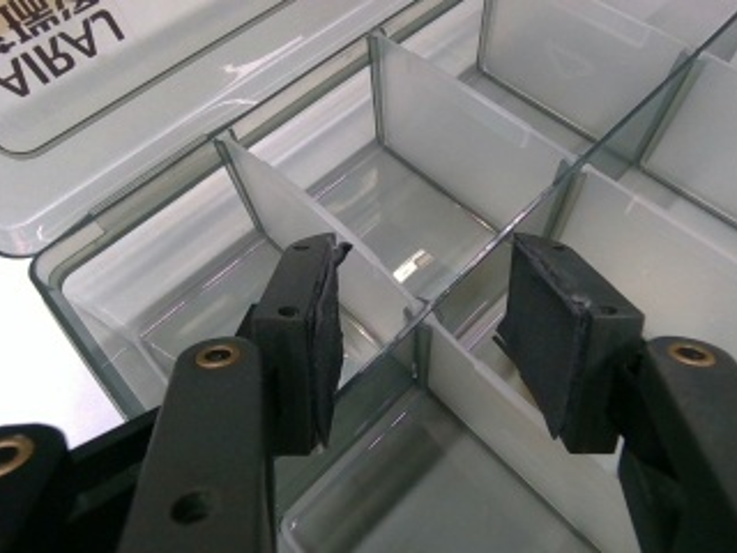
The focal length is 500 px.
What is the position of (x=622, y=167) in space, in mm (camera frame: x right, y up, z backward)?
(73, 31, -140)

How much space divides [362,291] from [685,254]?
66mm

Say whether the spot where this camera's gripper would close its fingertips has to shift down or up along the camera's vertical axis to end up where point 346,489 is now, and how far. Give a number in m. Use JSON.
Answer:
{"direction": "down", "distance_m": 0.042}

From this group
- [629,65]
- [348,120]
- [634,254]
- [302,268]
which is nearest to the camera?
[302,268]

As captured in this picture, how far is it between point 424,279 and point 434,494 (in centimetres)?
5.5

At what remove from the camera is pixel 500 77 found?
17.1 centimetres

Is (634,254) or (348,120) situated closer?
(634,254)

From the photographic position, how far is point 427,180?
154 mm

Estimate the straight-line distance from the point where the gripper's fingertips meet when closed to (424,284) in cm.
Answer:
2.6

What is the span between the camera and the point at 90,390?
132 millimetres

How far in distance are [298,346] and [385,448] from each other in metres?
0.06

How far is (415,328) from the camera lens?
0.287ft

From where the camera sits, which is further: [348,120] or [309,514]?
[348,120]

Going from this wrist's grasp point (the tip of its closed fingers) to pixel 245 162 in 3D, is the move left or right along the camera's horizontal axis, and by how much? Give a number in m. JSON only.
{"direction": "left", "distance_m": 0.042}

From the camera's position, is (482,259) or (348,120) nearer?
(482,259)

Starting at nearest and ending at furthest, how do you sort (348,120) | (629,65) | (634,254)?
(634,254) < (629,65) < (348,120)

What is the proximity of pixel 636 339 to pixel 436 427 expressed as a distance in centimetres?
6.8

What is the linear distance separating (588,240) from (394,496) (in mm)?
73

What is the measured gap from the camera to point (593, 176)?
101 millimetres

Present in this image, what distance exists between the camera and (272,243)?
0.480ft

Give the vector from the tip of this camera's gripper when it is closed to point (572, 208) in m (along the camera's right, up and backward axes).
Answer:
(0.031, 0.022, 0.000)

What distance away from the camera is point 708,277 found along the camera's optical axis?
0.316ft

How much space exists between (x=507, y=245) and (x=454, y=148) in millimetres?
48

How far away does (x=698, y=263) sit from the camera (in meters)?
0.10

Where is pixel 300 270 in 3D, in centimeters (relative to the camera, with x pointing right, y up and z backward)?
(-1.1, 0.1, -8.1)

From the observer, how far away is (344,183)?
0.512 feet

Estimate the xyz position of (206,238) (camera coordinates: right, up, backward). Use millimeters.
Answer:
(-48, 11, -149)
